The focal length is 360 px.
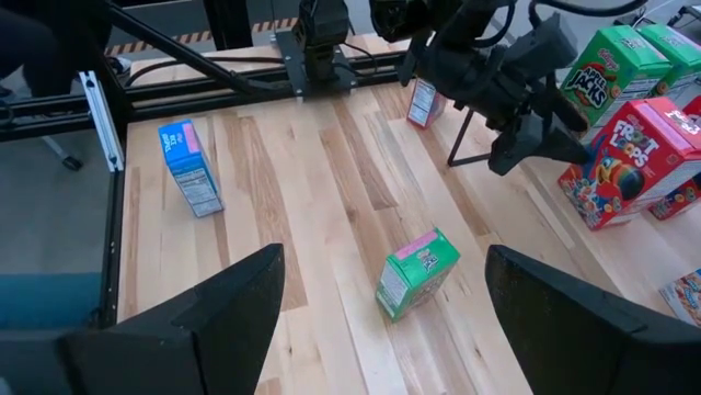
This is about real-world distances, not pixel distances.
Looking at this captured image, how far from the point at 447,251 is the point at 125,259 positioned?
0.432 metres

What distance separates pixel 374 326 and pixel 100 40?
1.914 feet

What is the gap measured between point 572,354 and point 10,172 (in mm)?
2132

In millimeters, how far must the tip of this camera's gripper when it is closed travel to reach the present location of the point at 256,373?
48

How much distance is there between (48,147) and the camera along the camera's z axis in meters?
1.616

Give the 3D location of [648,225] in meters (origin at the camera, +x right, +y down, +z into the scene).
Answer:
(0.323, 0.028, 0.387)

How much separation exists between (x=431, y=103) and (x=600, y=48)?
26.9 centimetres

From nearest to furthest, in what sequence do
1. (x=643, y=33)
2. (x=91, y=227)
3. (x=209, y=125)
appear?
(x=643, y=33) < (x=209, y=125) < (x=91, y=227)

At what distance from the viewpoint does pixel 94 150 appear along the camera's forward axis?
63.91 inches

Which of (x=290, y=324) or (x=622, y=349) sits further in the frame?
(x=290, y=324)

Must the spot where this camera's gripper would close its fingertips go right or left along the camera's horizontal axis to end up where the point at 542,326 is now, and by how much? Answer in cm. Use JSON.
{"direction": "right", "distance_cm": 3.1}

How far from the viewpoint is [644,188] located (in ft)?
1.040

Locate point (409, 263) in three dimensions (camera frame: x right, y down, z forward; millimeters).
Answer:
(56, 67, 375)

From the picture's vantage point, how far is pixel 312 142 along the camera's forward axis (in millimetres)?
634

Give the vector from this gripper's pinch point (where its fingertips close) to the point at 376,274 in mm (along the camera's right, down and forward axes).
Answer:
(17, 86, 389)

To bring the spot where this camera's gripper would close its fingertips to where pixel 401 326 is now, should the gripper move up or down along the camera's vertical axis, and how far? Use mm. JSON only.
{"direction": "down", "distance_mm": 145}

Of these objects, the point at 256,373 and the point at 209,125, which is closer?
the point at 256,373

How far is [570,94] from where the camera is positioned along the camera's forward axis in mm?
438

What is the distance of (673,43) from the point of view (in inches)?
14.64

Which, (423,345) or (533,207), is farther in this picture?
(533,207)

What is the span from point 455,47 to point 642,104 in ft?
0.577

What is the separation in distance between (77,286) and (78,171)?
131.0 cm

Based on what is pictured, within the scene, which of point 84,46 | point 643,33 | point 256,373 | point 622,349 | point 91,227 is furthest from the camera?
point 91,227

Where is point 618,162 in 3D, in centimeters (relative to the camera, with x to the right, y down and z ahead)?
(25.1, -3.6, 33.6)

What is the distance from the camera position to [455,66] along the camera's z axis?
35.4 cm

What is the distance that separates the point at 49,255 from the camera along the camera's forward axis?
1330 mm

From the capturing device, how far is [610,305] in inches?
2.64
